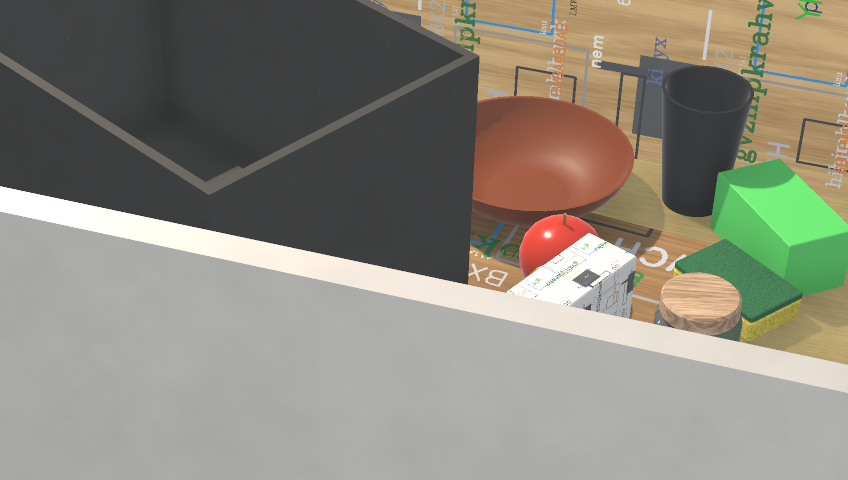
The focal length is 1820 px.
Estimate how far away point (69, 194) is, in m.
1.32
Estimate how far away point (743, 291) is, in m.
1.44
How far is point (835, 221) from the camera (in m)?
1.46
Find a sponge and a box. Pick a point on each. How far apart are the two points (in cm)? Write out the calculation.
Sponge: at (754, 285), depth ~ 144.3 cm
Box: at (782, 225), depth ~ 145.7 cm
Offset in the image plane ~ 5.4 cm
Depth offset = 145.7 - 144.3 = 1.4 cm
Total distance = sqrt(offset in the image plane**2 + depth offset**2) = sqrt(5.4**2 + 1.4**2) = 5.6 cm
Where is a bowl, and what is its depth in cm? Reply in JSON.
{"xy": [545, 159], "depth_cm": 161.5}
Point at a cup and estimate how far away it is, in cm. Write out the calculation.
Pixel: (700, 134)
Edges: (708, 66), (708, 215)
Size in the image = 215 - 66 = 149 px
Real size ~ 12.7 cm
Distance from the camera = focal length * real size / size in the image = 1820 * 12.7 / 149 = 155.1 cm
